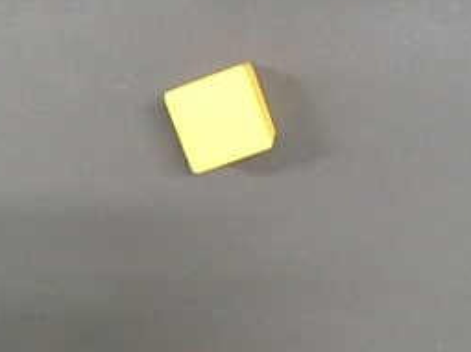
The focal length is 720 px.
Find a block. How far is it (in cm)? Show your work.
Pixel: (218, 113)
Edge pixels: (178, 134), (265, 103)
Span in the image = √((265 - 178)² + (134 - 103)²) = 92 px
Real span ≈ 5.3 cm
Depth = focal length × real span / span in the image = 720 × 5.3 / 92 = 41.5 cm
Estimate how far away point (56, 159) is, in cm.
47.7
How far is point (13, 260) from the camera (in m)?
0.496
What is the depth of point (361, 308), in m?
0.484
